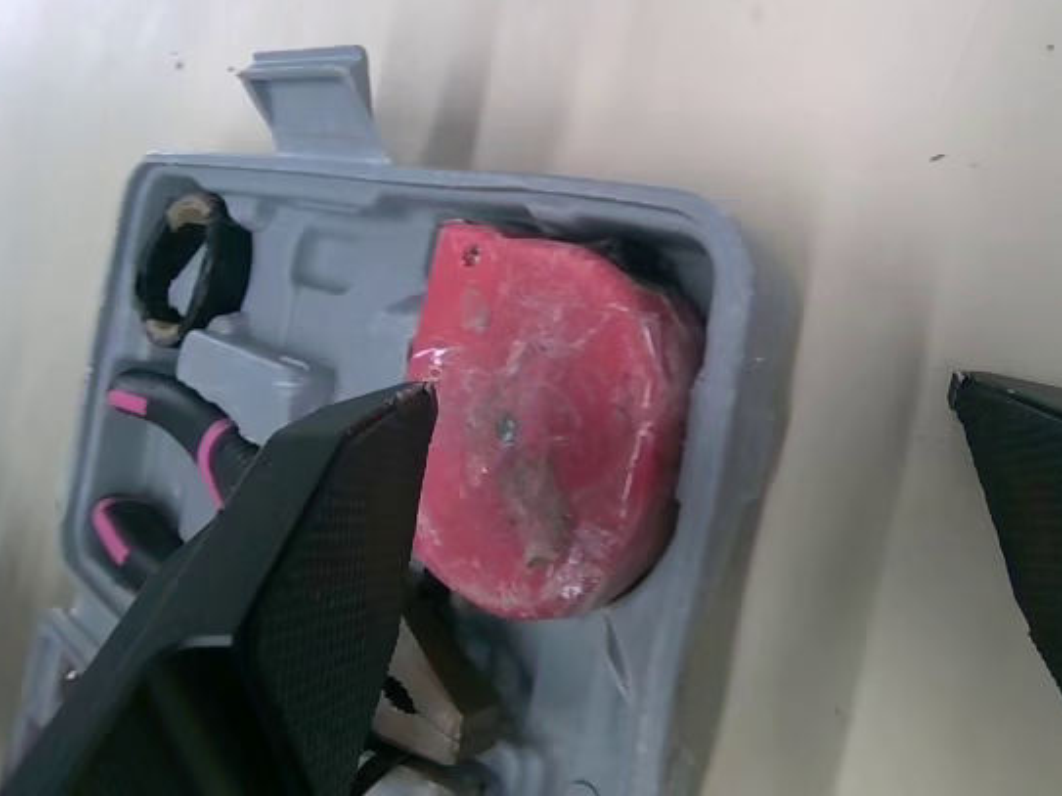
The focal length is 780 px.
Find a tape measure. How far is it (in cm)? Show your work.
Position in the image: (548, 446)
Edges: (508, 616), (575, 245)
Apparent size = sqrt((575 - 508)**2 + (616 - 245)**2) = 377 px
Actual size ~ 5.6 cm
Distance = focal length * actual size / apparent size = 780 * 5.6 / 377 = 11.6 cm
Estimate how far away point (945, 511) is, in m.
0.097
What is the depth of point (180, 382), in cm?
19.2
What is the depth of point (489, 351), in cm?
12.1
